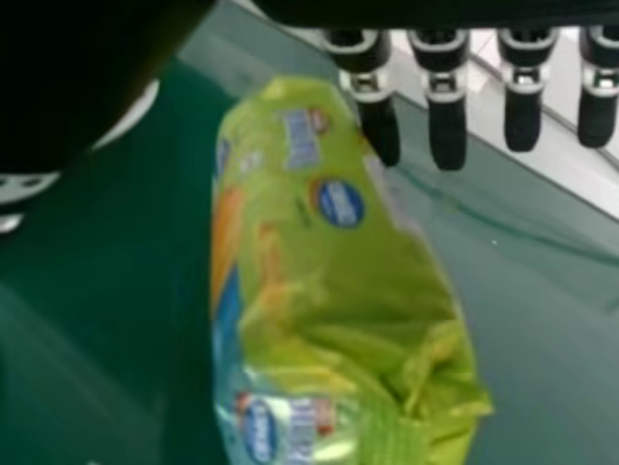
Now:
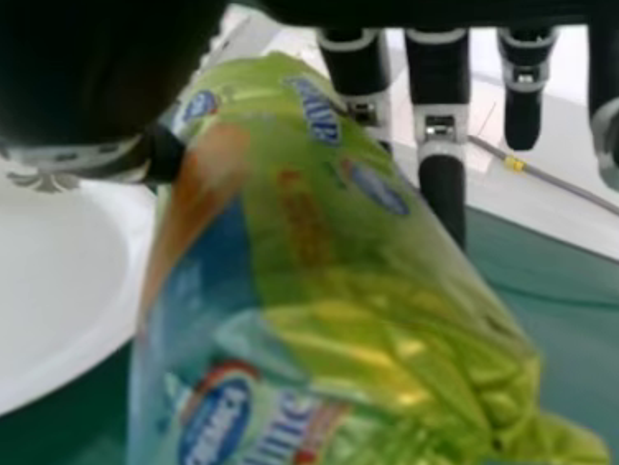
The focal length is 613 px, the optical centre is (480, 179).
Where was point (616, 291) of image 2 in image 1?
[593, 235]
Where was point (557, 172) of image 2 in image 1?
[551, 106]
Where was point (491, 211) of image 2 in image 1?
[477, 133]
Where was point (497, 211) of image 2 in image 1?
[484, 134]
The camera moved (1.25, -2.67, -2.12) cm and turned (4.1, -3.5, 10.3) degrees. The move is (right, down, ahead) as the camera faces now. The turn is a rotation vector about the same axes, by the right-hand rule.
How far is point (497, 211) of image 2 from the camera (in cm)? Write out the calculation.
In image 1: (484, 134)
Lens distortion: small
Corrected for the turn = (484, 134) rotated by (-4.1, 3.5, -10.3) degrees = (517, 174)
Shift in y = 174 - 211 = -37 px
Pixels from centre = 174 - 179 = -5 px
Depth = (focal length * move down - pixels from centre * move ahead) / shift = (613 * (-2.67) - (-5) * (-2.12)) / (-37) = (-1636.71 - 10.6) / (-37) = -1647.31 / (-37) = 44.5 cm
